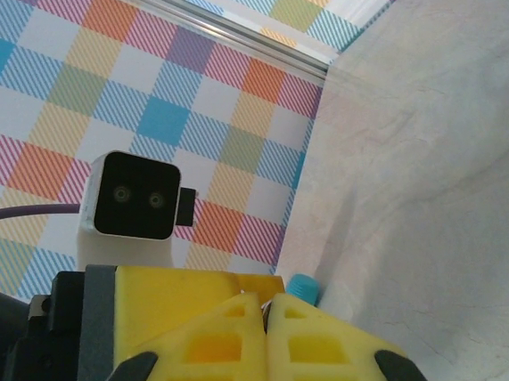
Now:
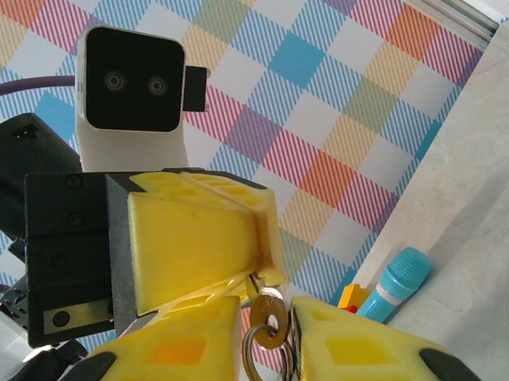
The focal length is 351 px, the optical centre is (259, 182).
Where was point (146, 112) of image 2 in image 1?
moved
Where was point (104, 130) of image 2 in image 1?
moved
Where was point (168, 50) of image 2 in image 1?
moved
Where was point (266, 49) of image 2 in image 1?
[131, 115]
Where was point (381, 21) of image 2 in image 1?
[234, 75]
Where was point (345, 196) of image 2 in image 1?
[239, 238]
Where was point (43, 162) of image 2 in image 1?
out of view
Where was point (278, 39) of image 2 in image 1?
[141, 104]
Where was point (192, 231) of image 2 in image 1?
moved
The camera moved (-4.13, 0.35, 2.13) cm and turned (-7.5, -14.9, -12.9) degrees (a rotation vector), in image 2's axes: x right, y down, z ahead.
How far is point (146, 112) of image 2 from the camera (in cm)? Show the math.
In image 1: it moved, so can't triangulate
Depth ≈ 15.6 cm
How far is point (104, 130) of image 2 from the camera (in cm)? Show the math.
In image 1: it moved, so can't triangulate
Depth ≈ 15.1 cm
